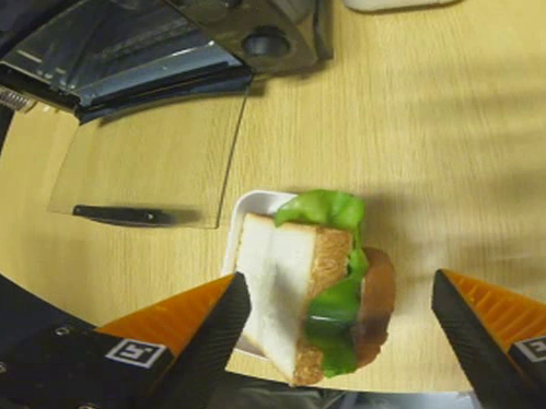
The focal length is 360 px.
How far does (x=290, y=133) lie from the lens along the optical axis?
32.3 cm

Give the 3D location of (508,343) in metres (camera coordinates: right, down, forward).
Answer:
(0.065, 0.050, 0.081)

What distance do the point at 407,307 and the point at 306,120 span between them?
205 mm

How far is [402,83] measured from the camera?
285 mm

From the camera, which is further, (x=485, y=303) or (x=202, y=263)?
(x=202, y=263)

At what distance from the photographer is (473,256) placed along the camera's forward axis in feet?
0.774

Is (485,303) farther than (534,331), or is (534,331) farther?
(485,303)

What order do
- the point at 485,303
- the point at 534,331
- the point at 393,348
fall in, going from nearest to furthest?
the point at 534,331 → the point at 485,303 → the point at 393,348

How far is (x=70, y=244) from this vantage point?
442 mm

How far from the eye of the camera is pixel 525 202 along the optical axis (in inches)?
8.79

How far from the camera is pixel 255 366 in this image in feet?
0.996

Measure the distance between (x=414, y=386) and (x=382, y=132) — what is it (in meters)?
0.247

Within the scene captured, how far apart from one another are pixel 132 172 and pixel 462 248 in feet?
1.179

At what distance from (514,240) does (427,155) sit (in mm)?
106

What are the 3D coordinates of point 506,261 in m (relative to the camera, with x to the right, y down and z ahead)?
(0.169, 0.056, 0.223)

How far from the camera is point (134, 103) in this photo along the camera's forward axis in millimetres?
403

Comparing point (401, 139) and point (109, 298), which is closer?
point (401, 139)

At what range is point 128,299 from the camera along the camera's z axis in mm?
383

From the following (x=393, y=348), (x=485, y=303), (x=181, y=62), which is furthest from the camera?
(x=181, y=62)

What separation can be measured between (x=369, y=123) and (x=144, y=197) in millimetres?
259

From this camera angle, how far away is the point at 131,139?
42.1 centimetres

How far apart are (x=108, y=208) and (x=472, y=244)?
1.201 feet

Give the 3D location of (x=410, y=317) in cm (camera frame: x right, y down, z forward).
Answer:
(10.0, 10.3, 24.7)
